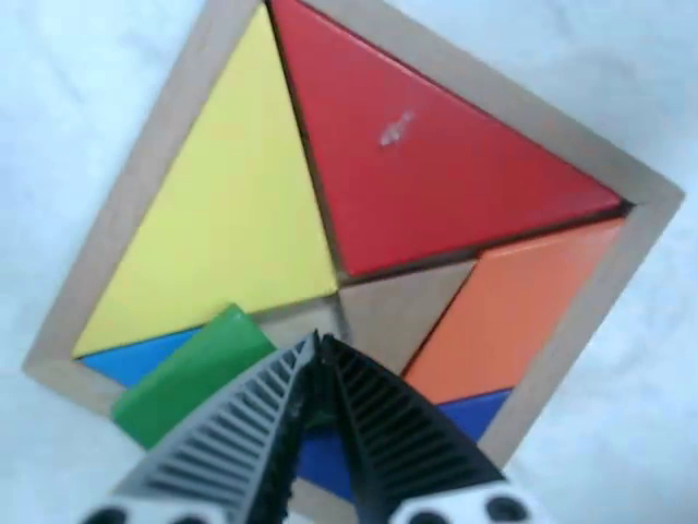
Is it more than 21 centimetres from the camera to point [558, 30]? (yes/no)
No

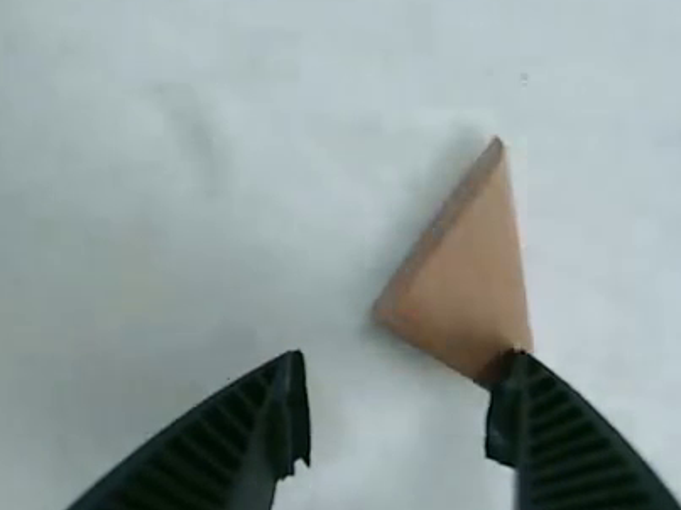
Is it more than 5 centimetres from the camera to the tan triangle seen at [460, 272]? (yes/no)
Yes

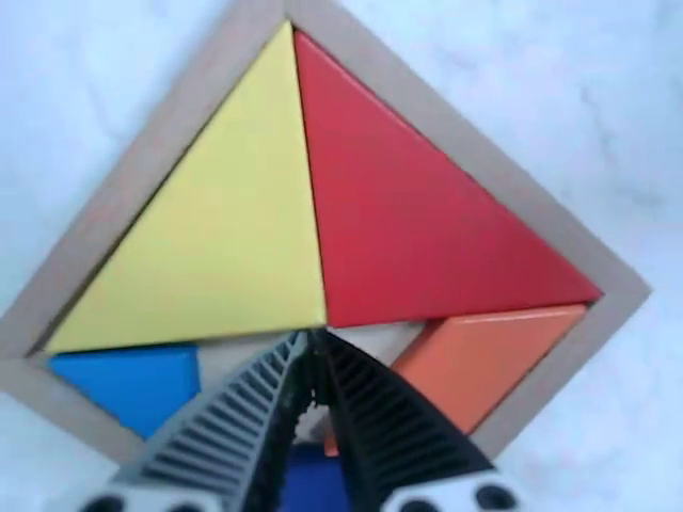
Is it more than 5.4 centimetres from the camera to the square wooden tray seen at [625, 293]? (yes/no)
Yes

